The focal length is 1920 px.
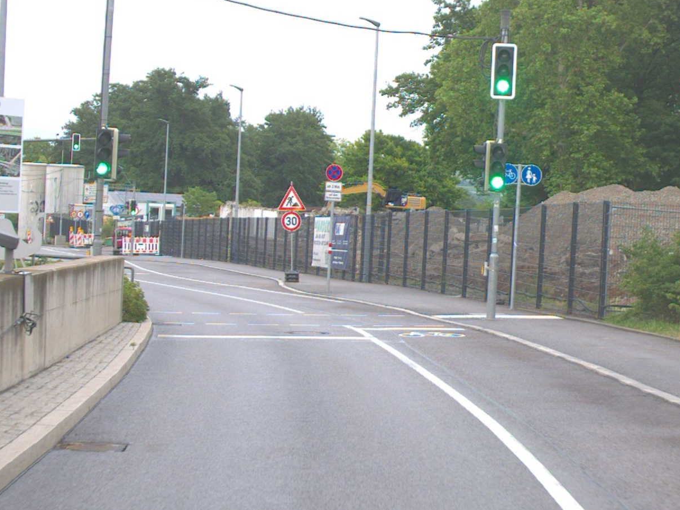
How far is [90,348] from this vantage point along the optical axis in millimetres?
21566

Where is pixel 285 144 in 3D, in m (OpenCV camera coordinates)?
(-1.63, -3.30, 57.79)

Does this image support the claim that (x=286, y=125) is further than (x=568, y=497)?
Yes

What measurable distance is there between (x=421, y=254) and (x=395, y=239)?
3.77 m

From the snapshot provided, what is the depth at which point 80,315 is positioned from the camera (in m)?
20.5

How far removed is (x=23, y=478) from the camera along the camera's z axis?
1138 cm

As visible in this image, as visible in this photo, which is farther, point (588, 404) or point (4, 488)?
point (588, 404)

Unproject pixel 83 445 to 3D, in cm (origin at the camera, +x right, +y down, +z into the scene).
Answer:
(-181, 133, 1357)

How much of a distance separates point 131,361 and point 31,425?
6.90 m

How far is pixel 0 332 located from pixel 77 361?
493 cm

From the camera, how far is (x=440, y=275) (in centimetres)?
5084

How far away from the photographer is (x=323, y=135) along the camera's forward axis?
57.8 meters

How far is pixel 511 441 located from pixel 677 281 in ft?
58.7

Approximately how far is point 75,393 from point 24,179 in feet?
115

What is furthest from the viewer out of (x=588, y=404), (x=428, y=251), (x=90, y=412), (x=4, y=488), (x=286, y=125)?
(x=286, y=125)

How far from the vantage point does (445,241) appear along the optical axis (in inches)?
1986

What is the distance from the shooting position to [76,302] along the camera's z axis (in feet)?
65.2

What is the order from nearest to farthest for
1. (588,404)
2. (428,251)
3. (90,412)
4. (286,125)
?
(90,412)
(588,404)
(428,251)
(286,125)

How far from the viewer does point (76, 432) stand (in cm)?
1394

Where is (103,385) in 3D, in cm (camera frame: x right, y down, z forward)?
(-212, 116, 1725)

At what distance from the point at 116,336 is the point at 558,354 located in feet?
18.6

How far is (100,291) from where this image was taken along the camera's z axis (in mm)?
22823

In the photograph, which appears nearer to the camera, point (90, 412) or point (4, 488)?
point (4, 488)
